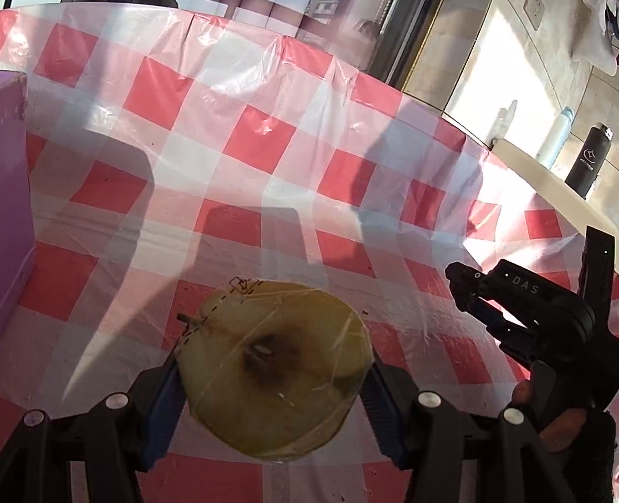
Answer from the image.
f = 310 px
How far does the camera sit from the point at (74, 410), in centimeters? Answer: Its depth is about 9.3 centimeters.
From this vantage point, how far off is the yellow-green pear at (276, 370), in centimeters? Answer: The depth is 8.7 centimeters.
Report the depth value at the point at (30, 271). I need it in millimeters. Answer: 125 millimeters or so.
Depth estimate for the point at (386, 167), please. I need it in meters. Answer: It's roughly 0.339 meters from the lens.
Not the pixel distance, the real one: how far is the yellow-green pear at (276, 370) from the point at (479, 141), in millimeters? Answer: roughly 649 millimeters
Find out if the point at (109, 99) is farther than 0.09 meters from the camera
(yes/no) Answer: Yes
